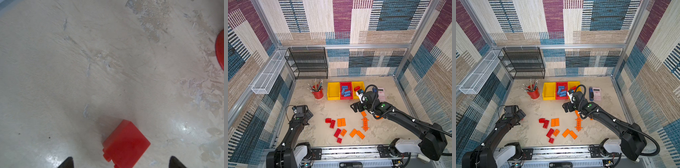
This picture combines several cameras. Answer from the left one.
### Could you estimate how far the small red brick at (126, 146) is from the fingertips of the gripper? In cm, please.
roughly 2.2 cm

